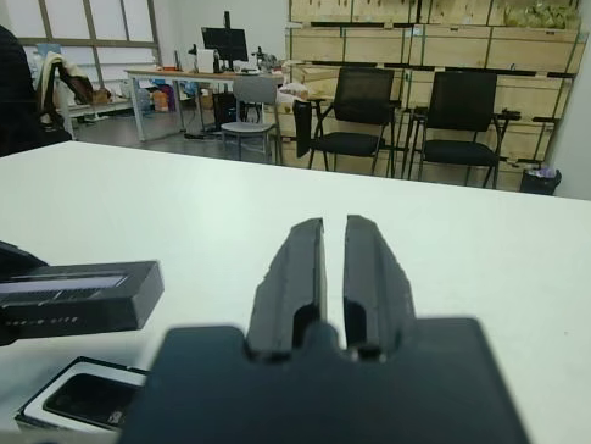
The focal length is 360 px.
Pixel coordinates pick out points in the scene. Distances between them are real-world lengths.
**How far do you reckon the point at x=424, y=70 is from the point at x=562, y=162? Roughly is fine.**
1.23 meters

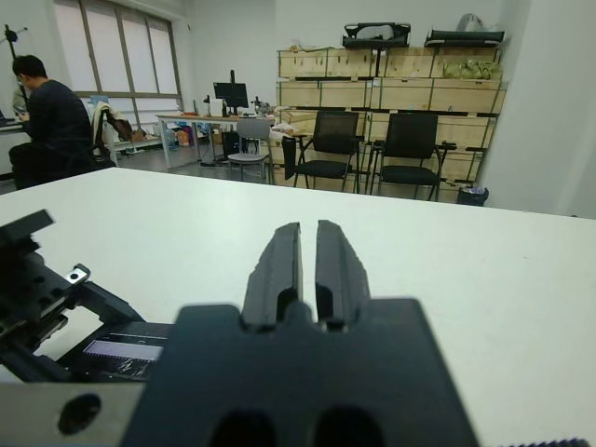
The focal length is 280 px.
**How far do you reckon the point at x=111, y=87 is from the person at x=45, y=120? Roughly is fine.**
3.14 meters

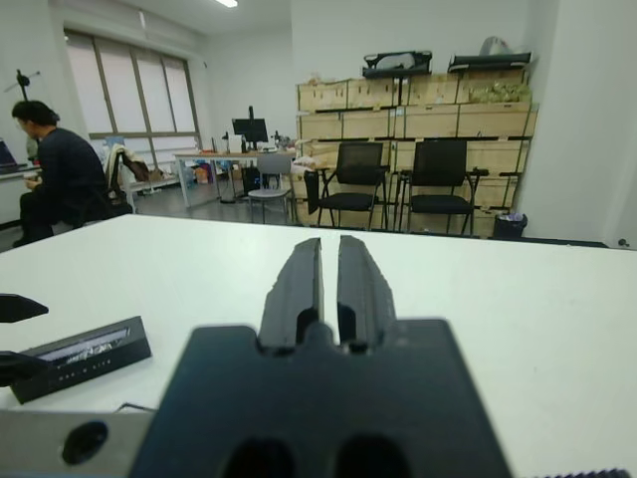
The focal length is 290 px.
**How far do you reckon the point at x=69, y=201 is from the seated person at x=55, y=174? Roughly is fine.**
0.17 meters

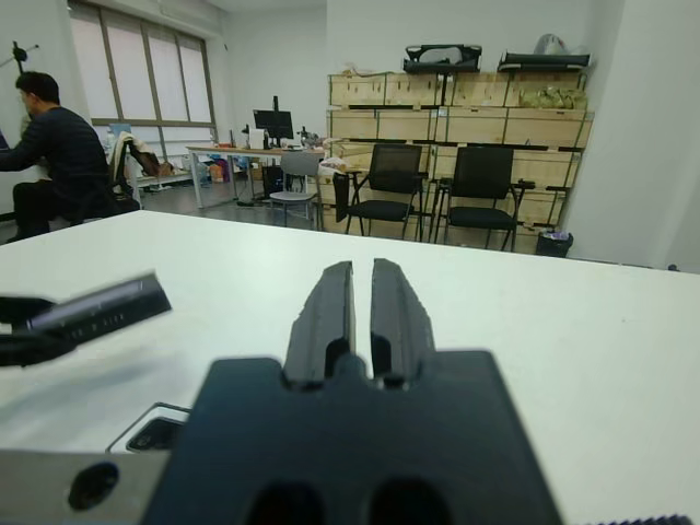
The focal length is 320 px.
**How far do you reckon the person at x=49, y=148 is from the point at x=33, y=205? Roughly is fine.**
0.33 meters

